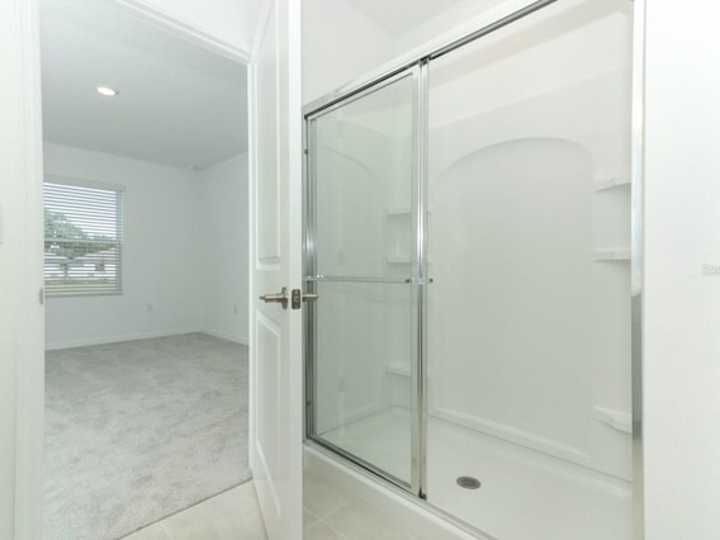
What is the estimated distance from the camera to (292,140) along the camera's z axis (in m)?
1.13

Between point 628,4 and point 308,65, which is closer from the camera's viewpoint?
point 628,4

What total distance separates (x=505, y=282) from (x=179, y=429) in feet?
7.35

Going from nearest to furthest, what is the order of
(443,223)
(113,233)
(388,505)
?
(388,505)
(443,223)
(113,233)

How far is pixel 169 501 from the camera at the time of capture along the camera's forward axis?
66.7 inches

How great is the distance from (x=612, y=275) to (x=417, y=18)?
79.7 inches

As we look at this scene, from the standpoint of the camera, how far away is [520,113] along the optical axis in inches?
79.7

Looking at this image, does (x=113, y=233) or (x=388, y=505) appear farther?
(x=113, y=233)

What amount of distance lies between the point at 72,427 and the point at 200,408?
30.2 inches

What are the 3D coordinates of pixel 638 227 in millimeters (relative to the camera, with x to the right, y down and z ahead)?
(671, -103, 911)

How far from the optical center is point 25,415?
1.15 meters

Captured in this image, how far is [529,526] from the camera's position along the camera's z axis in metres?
1.51

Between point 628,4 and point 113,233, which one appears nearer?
point 628,4

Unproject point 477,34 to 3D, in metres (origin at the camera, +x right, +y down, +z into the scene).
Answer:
(0.45, -0.91, 1.46)

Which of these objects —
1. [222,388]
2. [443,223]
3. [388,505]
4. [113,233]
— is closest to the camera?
[388,505]

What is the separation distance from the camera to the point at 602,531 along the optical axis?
1.48 meters

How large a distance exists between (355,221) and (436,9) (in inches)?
58.6

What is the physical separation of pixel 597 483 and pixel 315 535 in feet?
4.18

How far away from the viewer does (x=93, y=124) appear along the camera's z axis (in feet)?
12.8

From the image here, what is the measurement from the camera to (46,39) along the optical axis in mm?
2452

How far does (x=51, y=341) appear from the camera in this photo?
4575 mm

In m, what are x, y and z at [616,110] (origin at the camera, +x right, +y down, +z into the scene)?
(1.16, -0.72, 1.70)

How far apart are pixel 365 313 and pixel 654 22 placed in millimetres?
1756
